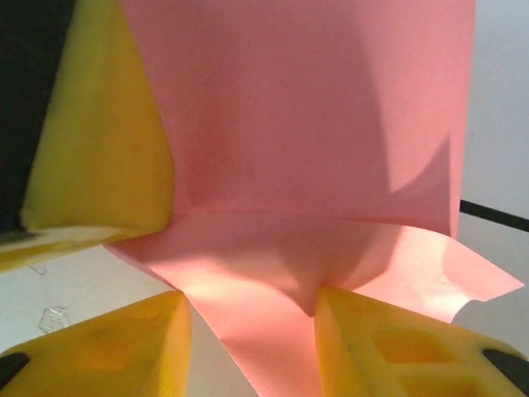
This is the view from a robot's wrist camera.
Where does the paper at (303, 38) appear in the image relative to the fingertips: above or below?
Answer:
above
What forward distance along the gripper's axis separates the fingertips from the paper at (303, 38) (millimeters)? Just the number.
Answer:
71
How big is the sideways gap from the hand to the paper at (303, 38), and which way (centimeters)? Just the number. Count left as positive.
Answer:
-1.8
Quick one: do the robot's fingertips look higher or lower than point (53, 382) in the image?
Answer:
higher
